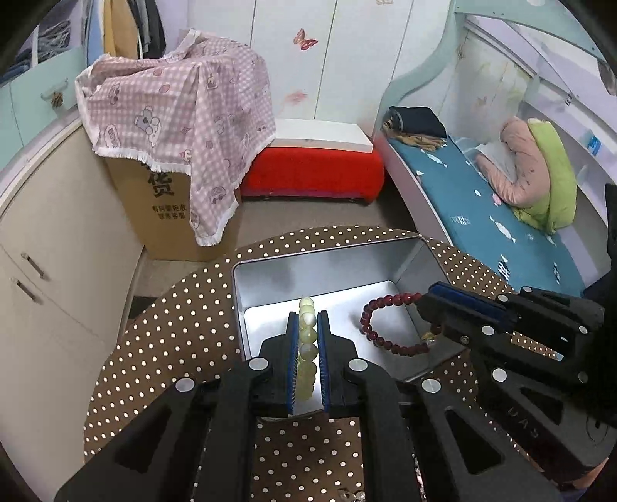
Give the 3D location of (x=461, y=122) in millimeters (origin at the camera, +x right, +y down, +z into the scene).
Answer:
(1074, -961, 1236)

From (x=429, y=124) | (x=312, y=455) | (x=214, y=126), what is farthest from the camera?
(x=429, y=124)

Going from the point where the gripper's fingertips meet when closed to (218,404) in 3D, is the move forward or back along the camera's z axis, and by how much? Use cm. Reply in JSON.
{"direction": "back", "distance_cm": 7.2}

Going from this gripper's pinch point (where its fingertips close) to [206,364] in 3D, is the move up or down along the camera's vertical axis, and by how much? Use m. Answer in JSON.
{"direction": "down", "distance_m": 0.048}

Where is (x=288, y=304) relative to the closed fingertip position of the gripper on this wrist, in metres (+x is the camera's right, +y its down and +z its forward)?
(-0.017, 0.003, 0.068)

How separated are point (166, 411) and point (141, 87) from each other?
2.422ft

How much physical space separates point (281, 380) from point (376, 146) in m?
1.502

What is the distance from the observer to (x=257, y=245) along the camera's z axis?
0.236 metres

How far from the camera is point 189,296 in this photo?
0.639 feet

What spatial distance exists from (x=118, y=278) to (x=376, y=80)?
5.426 ft

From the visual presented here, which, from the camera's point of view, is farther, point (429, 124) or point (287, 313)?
point (429, 124)

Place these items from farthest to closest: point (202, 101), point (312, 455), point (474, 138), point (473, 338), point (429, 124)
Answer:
point (474, 138)
point (429, 124)
point (202, 101)
point (312, 455)
point (473, 338)

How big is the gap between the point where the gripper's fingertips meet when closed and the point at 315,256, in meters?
0.044

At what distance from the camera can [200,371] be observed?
0.158 metres

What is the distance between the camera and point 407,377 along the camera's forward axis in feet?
0.552

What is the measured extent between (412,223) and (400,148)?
480mm

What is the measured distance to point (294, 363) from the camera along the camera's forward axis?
0.085 m

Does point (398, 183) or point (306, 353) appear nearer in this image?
point (306, 353)

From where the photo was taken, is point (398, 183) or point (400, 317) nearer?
point (400, 317)

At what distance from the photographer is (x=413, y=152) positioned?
106.4 centimetres

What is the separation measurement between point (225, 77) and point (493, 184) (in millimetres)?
1391

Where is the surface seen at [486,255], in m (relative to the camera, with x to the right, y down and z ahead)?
(0.643, -0.011, 0.692)

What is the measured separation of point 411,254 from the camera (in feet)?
0.604

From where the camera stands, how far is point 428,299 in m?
0.125

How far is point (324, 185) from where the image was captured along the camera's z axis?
49.32 inches

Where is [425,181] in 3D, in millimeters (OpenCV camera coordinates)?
(508, -339, 920)

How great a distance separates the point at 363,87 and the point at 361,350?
4.717 ft
